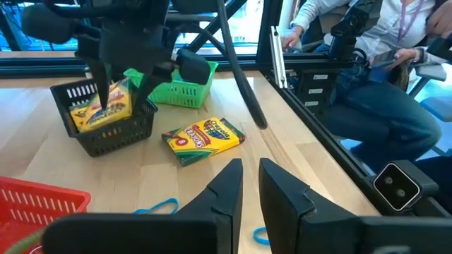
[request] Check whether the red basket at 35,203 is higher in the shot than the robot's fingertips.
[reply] No.
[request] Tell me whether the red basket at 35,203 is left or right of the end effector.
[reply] Left.
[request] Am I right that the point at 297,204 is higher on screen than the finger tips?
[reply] No.
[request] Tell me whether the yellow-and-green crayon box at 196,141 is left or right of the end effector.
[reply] Left.
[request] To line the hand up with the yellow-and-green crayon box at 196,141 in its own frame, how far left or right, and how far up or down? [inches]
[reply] 2.3 inches to the left and 3.0 inches down.
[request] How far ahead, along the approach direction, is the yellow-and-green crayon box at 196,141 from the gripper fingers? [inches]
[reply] ~8.5 inches.
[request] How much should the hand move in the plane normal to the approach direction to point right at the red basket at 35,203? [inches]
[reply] 7.6 inches to the left and 3.3 inches down.
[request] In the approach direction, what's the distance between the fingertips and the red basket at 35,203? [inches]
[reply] ~3.1 inches.
